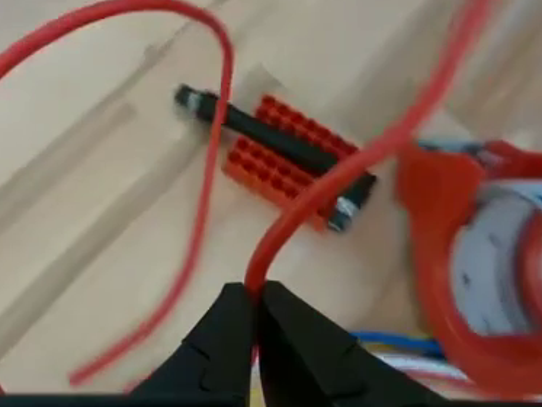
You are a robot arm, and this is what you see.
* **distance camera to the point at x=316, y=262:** 239 mm.
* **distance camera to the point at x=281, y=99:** 265 mm.
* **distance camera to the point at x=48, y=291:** 198 mm.
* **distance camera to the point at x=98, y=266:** 208 mm.
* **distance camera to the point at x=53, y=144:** 221 mm.
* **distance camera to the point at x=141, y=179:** 228 mm.
